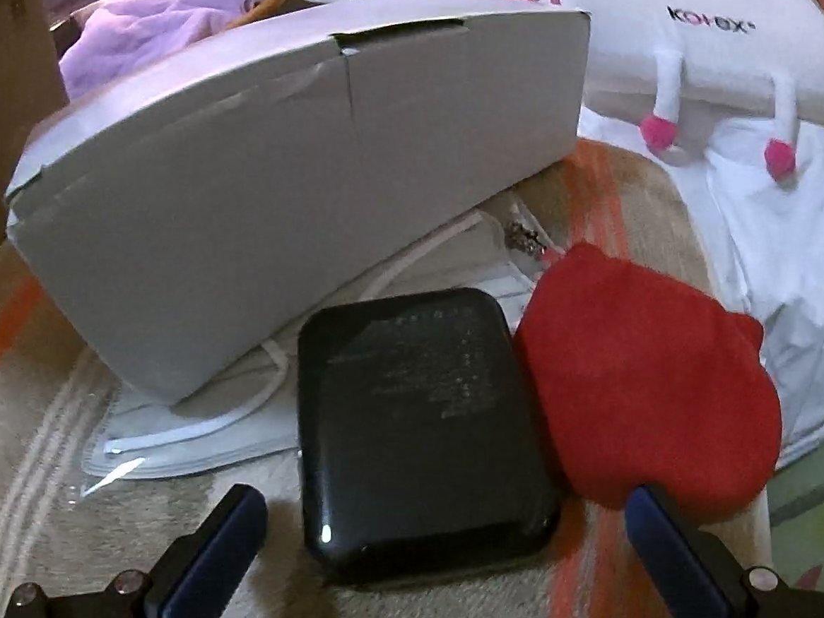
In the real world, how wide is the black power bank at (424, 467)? 6.2 centimetres.
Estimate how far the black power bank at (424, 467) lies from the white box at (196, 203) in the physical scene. 8.9 centimetres.
